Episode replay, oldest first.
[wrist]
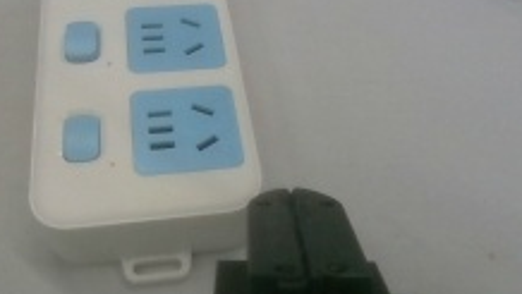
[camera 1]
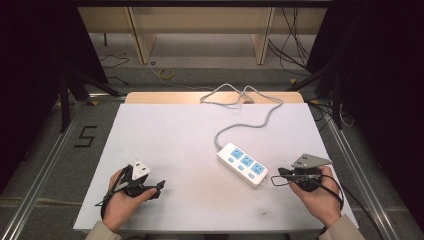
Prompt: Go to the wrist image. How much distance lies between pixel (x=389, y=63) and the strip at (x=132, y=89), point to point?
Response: My estimate is 11.9 centimeters.

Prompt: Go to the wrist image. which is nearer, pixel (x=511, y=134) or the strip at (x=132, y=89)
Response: the strip at (x=132, y=89)

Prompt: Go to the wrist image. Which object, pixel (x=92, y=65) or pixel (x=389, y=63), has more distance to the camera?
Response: I'd go with pixel (x=389, y=63).

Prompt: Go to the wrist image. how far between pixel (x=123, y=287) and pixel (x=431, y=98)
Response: Around 15.0 centimeters.

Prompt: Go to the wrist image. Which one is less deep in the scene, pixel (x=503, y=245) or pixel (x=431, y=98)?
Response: That's pixel (x=503, y=245).

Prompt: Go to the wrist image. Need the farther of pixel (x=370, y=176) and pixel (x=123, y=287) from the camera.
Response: My answer is pixel (x=370, y=176).

